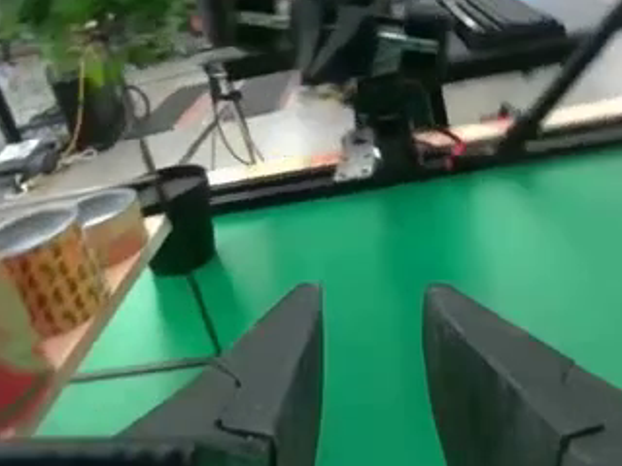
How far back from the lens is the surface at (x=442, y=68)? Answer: 20.5 in
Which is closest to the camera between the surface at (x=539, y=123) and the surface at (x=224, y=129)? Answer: the surface at (x=539, y=123)
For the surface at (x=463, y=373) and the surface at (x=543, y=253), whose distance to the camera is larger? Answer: the surface at (x=543, y=253)
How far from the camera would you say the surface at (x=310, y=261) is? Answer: 27.8 in
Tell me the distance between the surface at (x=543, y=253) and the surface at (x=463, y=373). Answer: 22.1 in
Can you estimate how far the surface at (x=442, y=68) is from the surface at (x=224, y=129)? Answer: 38.4 in
